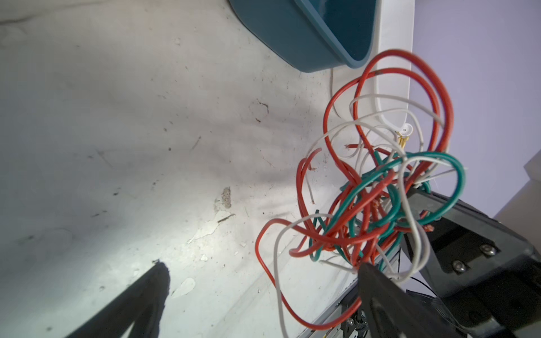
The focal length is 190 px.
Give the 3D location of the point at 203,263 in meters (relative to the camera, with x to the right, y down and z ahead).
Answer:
(-0.050, 0.074, 0.155)

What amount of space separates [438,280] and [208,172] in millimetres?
193

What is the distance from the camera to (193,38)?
0.140 meters

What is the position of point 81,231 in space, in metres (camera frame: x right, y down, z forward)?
(-0.101, 0.034, 0.105)

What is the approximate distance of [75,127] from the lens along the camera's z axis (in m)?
0.101

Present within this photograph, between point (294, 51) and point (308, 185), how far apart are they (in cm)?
14.5

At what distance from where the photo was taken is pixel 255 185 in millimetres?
189

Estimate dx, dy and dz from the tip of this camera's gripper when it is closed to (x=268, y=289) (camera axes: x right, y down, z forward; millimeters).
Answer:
(3, 76, 114)

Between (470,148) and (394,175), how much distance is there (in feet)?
1.990

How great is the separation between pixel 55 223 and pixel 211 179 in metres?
0.088

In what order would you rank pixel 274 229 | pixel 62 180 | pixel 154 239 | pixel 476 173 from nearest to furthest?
pixel 62 180 → pixel 154 239 → pixel 274 229 → pixel 476 173

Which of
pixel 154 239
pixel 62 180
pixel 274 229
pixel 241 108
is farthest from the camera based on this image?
pixel 274 229

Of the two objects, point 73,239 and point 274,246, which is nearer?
point 73,239

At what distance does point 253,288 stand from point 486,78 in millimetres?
728

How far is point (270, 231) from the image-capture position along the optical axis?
0.676 feet

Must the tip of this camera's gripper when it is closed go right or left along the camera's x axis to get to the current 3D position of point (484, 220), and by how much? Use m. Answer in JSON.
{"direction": "right", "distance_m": 0.153}

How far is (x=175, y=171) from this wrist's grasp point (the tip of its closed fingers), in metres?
0.090

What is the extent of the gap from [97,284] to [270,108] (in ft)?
0.589

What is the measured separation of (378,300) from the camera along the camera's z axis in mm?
82

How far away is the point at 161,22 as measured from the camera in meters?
0.126

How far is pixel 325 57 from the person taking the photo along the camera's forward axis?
173mm

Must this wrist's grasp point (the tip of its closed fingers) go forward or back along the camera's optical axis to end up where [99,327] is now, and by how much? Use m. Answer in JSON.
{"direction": "back", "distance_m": 0.037}

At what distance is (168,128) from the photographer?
0.132 metres

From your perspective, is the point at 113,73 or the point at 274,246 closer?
the point at 113,73

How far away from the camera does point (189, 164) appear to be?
143 millimetres

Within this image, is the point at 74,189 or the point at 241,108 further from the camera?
the point at 241,108

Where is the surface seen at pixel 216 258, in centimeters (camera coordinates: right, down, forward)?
(-4.2, 7.4, 16.3)
